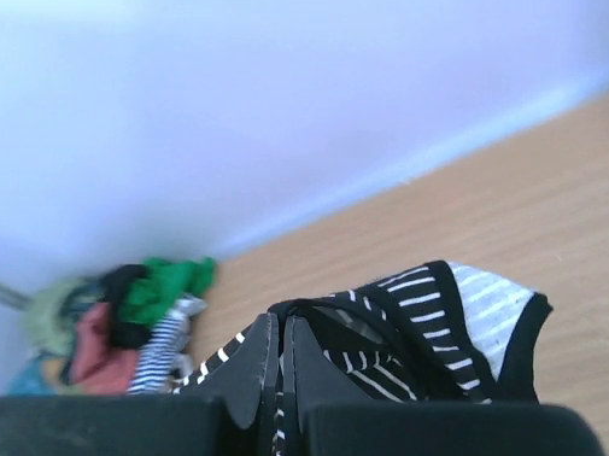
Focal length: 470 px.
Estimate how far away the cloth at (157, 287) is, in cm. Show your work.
Actual size: about 17.7 cm
Opposite edges: (119, 312), (205, 258)
Size in pixels = sqrt((205 - 119)^2 + (312 - 258)^2) = 102 px
Depth = focal length * actual size / size in pixels = 470 * 17.7 / 102 = 81.6 cm
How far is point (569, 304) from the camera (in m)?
0.512
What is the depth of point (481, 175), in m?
0.654
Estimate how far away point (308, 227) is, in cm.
78.9
